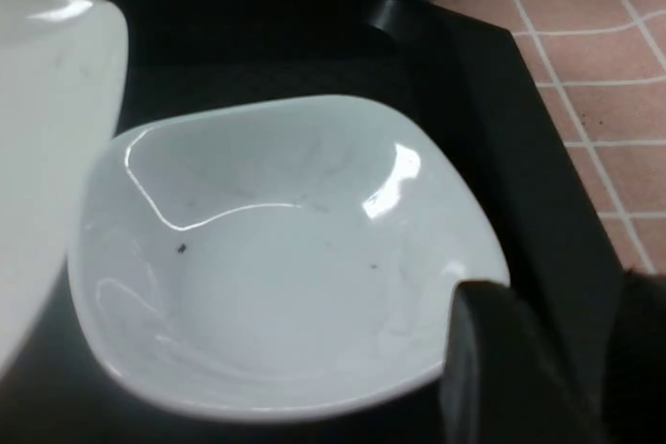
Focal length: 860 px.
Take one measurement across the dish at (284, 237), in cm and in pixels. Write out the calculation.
Real span ≈ 13.0 cm
Edges: (73, 294), (491, 228)
Span in pixels = sqrt((491 - 73)^2 + (294 - 228)^2) = 423 px
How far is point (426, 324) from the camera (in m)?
0.27
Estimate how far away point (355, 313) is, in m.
0.28
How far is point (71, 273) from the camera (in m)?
0.27
